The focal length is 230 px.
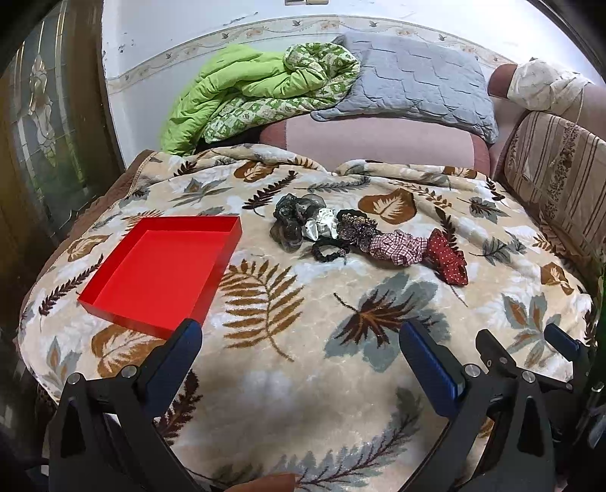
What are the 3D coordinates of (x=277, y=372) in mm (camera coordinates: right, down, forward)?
(-25, 124, 218)

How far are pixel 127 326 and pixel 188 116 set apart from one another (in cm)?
68.4

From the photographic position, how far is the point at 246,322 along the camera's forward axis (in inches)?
10.60

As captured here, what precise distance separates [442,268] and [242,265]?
0.977 feet

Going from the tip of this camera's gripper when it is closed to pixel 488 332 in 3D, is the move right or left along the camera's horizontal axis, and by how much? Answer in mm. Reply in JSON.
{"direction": "right", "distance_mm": 146}

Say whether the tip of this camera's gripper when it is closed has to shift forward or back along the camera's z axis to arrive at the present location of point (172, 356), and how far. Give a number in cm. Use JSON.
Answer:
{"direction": "back", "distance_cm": 5.5}

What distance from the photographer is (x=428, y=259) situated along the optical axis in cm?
32.4

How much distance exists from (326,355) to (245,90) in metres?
0.768

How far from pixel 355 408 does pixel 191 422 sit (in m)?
0.166

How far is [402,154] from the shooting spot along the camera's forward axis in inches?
24.20

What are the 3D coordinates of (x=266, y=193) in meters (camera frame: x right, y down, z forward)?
(-0.083, -0.140, 0.534)

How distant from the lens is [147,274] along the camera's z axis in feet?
1.083

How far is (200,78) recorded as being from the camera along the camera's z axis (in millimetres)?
612

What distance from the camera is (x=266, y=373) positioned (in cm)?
21.7

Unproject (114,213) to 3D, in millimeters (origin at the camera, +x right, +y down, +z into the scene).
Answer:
(-560, -118, 523)

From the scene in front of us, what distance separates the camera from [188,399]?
0.189 meters

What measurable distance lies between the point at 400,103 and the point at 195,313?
28.77 inches

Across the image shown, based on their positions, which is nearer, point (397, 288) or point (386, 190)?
point (397, 288)

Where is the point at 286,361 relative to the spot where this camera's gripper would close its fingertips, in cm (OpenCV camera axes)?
(-1.6, 8.1, 9.7)

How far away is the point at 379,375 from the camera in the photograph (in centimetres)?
20.9

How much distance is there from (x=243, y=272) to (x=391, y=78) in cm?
70.0

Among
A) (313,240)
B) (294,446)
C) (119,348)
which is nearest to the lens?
(294,446)

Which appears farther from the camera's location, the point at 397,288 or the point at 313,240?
the point at 313,240

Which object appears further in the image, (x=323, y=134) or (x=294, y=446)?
(x=323, y=134)

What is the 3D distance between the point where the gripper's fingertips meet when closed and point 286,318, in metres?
0.150

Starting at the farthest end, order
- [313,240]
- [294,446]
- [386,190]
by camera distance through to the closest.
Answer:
1. [386,190]
2. [313,240]
3. [294,446]

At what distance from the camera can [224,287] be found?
31.6 centimetres
